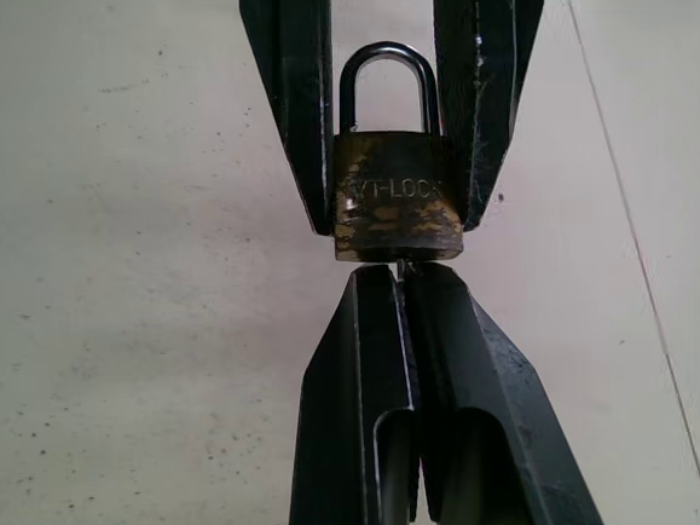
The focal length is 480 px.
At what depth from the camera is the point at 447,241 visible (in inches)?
3.35

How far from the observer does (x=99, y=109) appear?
0.508ft

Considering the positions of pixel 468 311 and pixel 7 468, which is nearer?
pixel 468 311

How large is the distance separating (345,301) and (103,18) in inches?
6.11

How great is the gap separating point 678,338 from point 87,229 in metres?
0.28

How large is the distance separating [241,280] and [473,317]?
10.1 cm

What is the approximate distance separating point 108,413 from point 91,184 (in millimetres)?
69

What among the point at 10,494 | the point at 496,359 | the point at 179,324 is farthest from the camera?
the point at 179,324

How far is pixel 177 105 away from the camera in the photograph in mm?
167

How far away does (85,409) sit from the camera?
4.96 inches

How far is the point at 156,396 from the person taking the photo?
135mm

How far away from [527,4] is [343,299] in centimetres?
6.1

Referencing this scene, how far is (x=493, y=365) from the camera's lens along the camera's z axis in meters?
0.07

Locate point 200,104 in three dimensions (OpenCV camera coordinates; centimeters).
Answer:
(-5.4, -5.7, 17.1)

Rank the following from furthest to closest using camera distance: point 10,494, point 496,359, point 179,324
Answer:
point 179,324 > point 10,494 > point 496,359

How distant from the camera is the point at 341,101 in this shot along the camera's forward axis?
0.09 meters

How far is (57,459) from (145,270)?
0.06 meters

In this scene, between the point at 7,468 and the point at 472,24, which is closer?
the point at 472,24

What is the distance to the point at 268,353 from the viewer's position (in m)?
0.15

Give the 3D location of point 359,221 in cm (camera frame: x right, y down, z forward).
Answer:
(0.2, -0.7, 8.4)

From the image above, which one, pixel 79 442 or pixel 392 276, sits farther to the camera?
pixel 79 442

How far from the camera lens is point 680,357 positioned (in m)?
0.25

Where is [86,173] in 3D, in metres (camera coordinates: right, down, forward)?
(-0.083, -0.028, 0.147)
